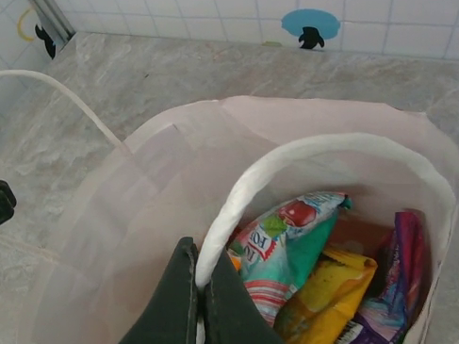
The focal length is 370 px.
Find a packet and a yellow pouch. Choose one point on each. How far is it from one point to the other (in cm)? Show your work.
Packet: pixel (279, 246), depth: about 22.5 cm
Yellow pouch: pixel (313, 319), depth: about 26.7 cm
Difference across the image: about 7.6 cm
Depth difference = 26.7 - 22.5 = 4.2 cm
Total distance = sqrt(difference across the image^2 + depth difference^2) = sqrt(7.6^2 + 4.2^2) = 8.7 cm
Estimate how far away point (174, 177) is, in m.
0.26
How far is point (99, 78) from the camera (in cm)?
70.5
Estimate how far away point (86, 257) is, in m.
0.27
